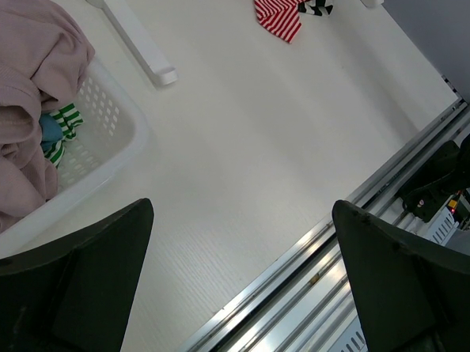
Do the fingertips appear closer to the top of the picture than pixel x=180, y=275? yes
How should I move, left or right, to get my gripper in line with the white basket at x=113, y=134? left
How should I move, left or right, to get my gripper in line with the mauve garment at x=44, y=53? left
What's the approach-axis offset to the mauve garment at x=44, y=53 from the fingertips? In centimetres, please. 17.1
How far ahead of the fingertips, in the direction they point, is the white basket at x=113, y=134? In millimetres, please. 162
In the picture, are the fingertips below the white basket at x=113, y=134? yes
